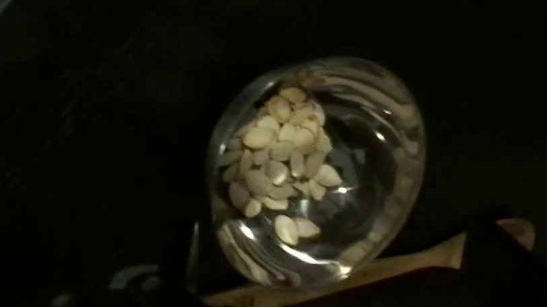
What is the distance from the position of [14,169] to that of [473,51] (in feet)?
0.943

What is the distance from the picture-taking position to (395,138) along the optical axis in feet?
0.864

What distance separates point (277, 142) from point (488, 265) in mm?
141

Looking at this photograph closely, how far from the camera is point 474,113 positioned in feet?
1.176

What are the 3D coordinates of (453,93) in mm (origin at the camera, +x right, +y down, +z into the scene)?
(119, -40, 343)

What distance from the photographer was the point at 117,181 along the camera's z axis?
256mm

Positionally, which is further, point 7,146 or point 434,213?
point 434,213

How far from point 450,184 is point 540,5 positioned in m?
0.133

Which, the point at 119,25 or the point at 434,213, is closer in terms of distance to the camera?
the point at 119,25

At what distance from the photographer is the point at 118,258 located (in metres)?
0.270

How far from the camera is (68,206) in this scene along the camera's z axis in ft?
0.814

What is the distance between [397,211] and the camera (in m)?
0.270

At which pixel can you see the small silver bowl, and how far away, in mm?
(370,189), 278 mm

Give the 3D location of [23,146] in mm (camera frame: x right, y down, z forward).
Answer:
(-120, -3, 230)

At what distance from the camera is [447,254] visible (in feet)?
1.282

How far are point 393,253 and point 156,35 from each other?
0.235 meters

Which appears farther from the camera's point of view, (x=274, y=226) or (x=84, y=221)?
(x=274, y=226)

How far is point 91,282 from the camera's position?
0.268 meters
